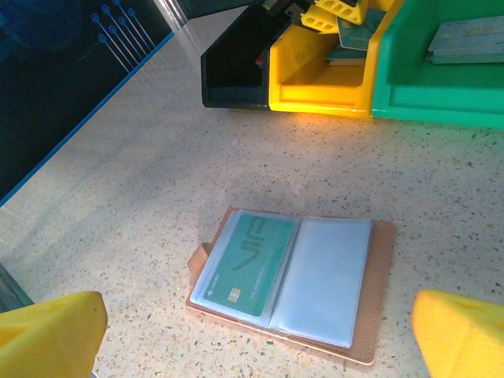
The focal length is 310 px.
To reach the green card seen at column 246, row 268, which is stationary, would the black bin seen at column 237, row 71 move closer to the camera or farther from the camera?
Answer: closer
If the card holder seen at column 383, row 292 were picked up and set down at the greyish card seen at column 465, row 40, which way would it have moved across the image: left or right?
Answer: right
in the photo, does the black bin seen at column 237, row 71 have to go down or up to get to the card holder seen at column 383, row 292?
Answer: down
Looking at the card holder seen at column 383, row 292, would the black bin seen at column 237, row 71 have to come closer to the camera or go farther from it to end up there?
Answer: closer
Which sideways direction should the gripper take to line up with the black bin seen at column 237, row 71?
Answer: left
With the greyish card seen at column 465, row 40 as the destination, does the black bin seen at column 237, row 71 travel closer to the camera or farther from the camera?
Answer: closer
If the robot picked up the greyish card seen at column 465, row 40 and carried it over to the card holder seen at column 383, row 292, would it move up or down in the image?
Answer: down
